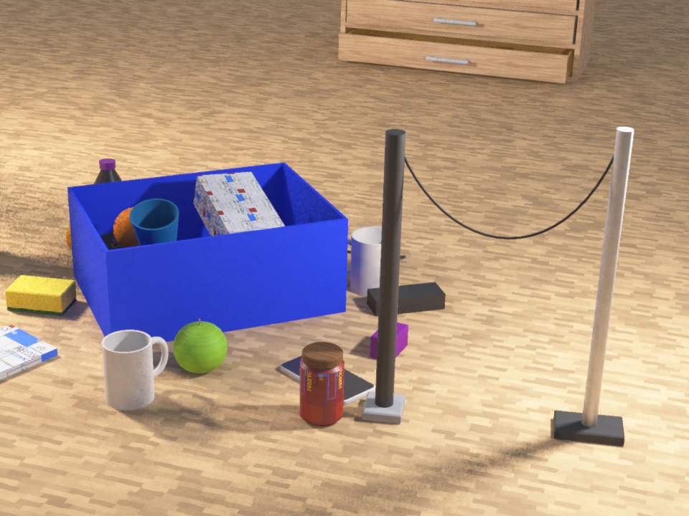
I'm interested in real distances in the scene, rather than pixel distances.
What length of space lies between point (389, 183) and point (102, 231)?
0.728 m

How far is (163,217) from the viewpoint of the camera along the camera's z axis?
1.950m

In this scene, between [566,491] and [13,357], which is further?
[13,357]

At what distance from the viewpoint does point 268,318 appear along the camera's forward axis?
6.422ft

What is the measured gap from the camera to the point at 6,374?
5.847ft

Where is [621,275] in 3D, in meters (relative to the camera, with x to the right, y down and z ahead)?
(0.509, 0.032, 2.178)

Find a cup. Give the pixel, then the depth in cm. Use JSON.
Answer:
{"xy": [155, 221], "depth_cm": 195.5}

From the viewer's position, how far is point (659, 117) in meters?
3.106

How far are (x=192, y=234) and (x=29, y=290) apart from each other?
331mm

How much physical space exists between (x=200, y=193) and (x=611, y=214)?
77.8 centimetres

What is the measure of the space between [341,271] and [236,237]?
0.665 ft

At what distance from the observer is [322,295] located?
78.05 inches

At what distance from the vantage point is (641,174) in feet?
8.837

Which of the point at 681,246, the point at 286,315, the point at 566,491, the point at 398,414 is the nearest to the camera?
the point at 566,491

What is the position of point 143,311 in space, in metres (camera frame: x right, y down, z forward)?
(-0.316, 0.084, 1.862)

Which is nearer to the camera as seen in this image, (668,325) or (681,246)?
(668,325)

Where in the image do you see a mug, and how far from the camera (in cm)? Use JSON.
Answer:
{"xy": [130, 368], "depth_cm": 168.0}

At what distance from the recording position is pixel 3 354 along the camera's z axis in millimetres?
1824

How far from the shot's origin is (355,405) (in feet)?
5.679
